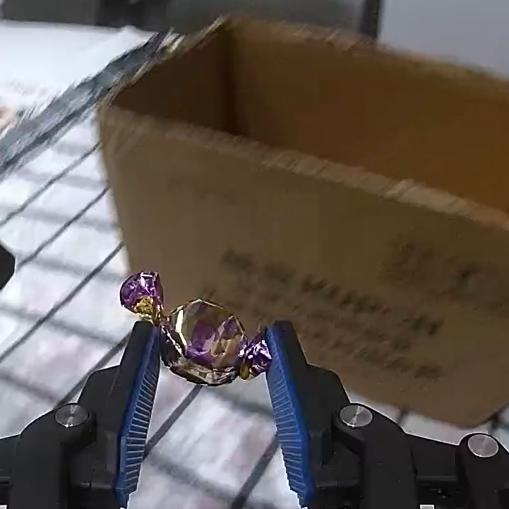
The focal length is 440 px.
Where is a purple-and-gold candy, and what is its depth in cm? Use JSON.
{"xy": [207, 346], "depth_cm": 11.8}
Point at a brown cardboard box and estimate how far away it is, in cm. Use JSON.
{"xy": [423, 212], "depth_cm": 13.2}
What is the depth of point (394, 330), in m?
0.176
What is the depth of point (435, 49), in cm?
112.4
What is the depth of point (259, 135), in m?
0.322
